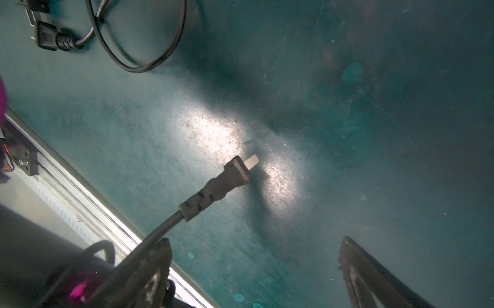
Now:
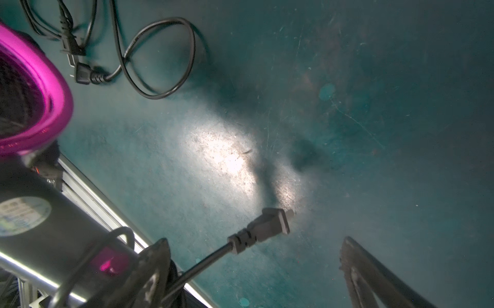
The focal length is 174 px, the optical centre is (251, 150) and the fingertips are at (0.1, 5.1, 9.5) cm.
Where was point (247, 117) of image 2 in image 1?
[250, 100]
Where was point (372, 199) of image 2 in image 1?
[391, 203]
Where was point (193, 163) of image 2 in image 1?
[184, 151]
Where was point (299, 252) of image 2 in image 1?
[301, 254]
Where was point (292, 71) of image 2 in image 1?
[309, 45]
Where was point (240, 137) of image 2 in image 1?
[241, 124]
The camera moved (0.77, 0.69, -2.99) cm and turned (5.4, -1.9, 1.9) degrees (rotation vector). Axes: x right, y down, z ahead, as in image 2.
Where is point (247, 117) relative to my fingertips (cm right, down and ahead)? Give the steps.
Match in image 1: (250, 100)
Lens distortion: small
Corrected for the turn = (250, 100) rotated by (-5.4, 1.9, -1.9) degrees = (254, 117)
Parallax in x = 254 - 247 = 7 px, too small to triangulate
Depth ≈ 19.4 cm
Right of the camera ≈ -0.5 cm
Down from the camera ≈ -3.4 cm
From the fingertips = (right, down, depth) - fingertips = (-0.5, -3.4, 19.4) - (0.1, 5.1, 9.5) = (-0.6, -8.5, 9.9) cm
Is that point where the fingertips would close? no
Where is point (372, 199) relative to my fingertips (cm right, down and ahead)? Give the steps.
Match in image 1: (391, 203)
Lens distortion: small
Corrected for the turn = (391, 203) rotated by (-5.4, 1.9, -1.9) degrees = (408, 218)
Parallax in x = 408 - 372 = 36 px
Pixels from centre = 408 - 251 = 157 px
Depth = (focal length * move right - pixels from centre * move ahead) / parallax = (174 * 0.77 - 157 * (-2.99)) / 36 = (133.98 - (-469.43)) / 36 = 603.41 / 36 = 16.8 cm
Right of the camera ≈ 11.6 cm
Down from the camera ≈ 4.4 cm
From the fingertips = (right, down, depth) - fingertips = (11.6, 4.4, 16.8) - (0.1, 5.1, 9.5) = (11.5, -0.7, 7.3) cm
Is that point where the fingertips would close? no
